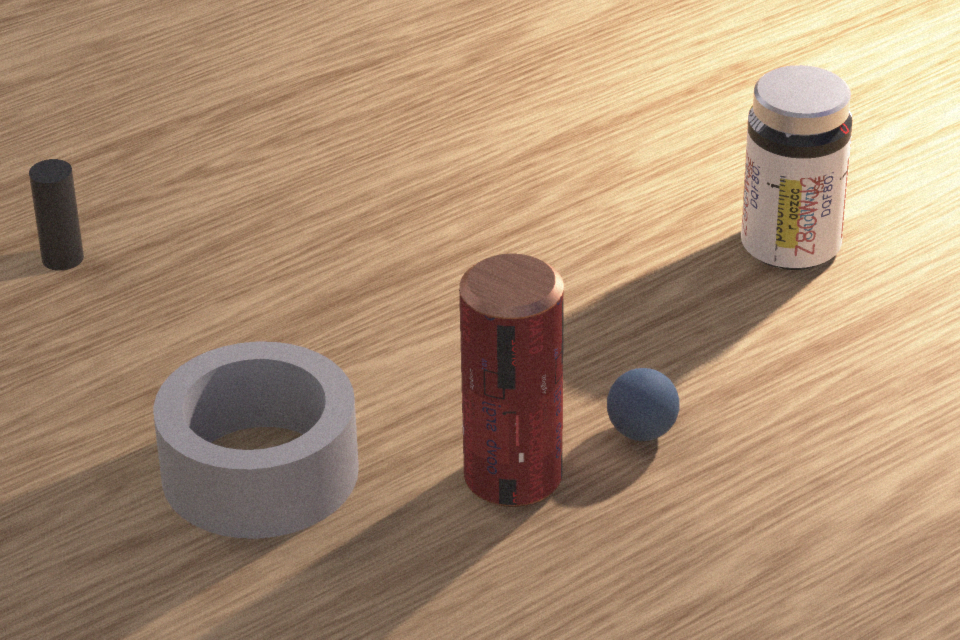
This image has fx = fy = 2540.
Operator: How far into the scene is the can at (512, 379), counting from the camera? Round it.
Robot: Close to 130 cm.
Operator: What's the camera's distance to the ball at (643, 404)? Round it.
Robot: Somewhere near 137 cm.
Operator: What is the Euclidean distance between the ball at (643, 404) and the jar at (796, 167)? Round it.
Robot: That's roughly 19 cm.
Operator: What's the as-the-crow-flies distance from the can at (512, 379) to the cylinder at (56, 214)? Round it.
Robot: The distance is about 35 cm.
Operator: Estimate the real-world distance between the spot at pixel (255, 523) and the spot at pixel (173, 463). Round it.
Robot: Roughly 5 cm in a straight line.
